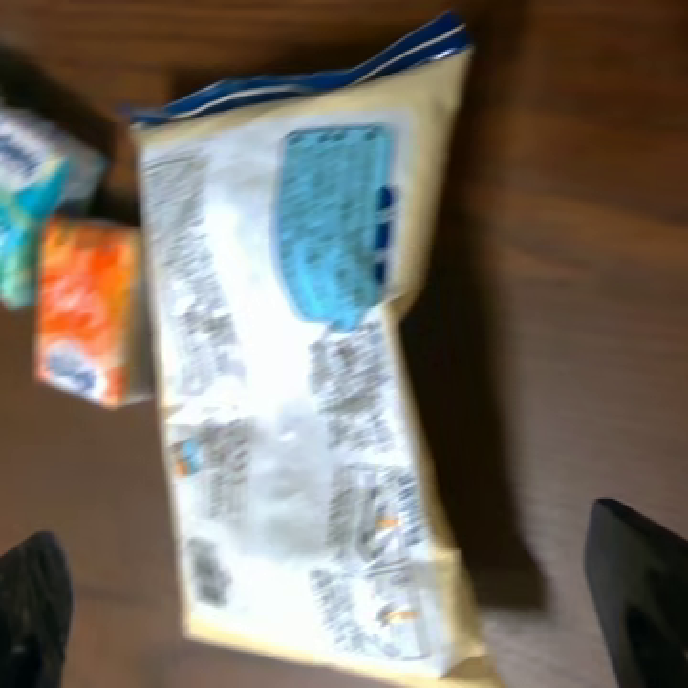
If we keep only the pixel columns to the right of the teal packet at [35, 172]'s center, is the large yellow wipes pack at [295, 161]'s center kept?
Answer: yes
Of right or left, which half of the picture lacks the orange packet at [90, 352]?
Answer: right
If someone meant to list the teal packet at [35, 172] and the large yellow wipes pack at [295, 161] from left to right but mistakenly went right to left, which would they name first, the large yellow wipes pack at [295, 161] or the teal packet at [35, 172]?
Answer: the large yellow wipes pack
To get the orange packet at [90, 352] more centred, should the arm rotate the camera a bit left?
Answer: yes
